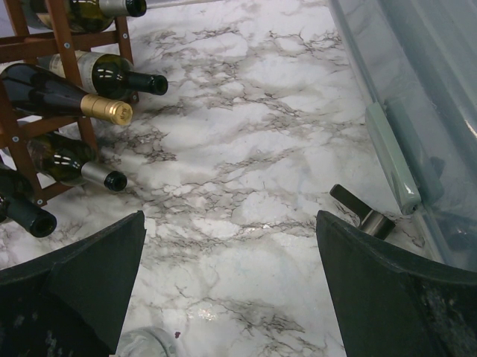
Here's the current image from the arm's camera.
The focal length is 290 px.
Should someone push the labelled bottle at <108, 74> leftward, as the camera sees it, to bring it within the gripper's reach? no
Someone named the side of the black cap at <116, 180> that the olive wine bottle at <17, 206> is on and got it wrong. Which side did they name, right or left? right
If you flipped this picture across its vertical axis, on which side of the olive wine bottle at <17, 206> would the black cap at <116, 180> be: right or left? left
